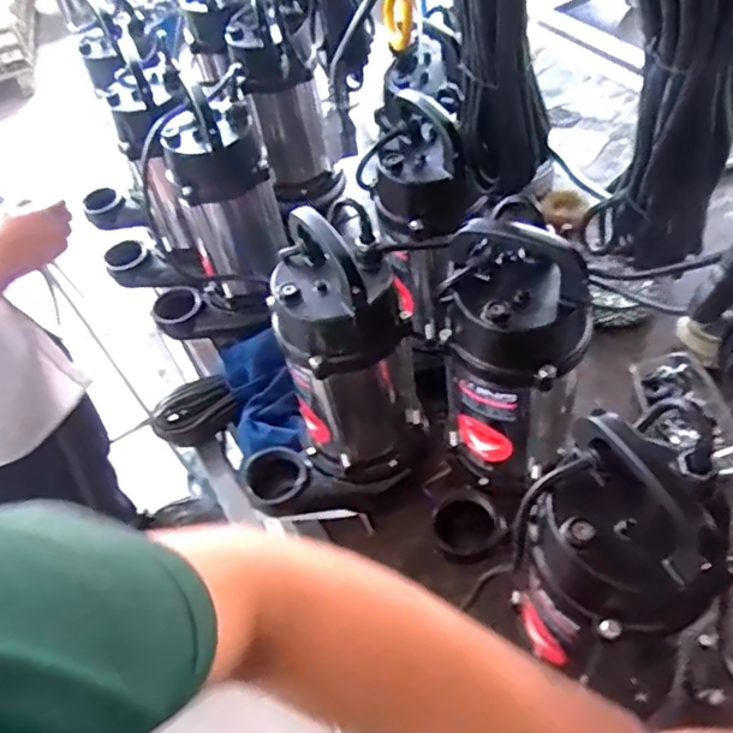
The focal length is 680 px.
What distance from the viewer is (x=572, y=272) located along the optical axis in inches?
21.55

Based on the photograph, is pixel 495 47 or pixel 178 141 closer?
pixel 495 47

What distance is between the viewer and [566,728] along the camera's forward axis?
1.334 ft

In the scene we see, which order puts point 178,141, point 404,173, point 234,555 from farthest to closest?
1. point 178,141
2. point 404,173
3. point 234,555

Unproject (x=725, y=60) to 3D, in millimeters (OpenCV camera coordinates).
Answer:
(206, -176, 405)

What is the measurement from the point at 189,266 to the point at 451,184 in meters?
0.51

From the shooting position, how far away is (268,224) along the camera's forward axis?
899 mm

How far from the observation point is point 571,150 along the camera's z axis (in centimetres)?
120.5

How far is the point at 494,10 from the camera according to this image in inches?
21.01

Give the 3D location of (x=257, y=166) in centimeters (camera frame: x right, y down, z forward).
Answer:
(-13.1, -24.1, 81.8)

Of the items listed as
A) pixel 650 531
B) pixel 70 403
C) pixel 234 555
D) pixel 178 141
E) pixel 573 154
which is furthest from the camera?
pixel 573 154

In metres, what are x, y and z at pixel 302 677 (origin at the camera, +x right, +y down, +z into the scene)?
(-0.038, 0.181, 0.396)

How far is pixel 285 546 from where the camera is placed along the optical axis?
40.0cm

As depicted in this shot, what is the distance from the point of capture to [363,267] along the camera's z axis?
2.042 feet

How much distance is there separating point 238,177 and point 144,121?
6.24 inches

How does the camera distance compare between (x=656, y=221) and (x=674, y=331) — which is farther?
(x=674, y=331)

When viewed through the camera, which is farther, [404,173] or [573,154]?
[573,154]

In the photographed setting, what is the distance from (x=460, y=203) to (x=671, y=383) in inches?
14.92

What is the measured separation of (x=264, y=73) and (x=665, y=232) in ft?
2.10

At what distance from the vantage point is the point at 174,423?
89.6 centimetres

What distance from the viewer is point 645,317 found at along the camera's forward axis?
0.94 m

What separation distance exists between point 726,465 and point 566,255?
40.2 centimetres

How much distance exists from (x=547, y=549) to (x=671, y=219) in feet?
0.84
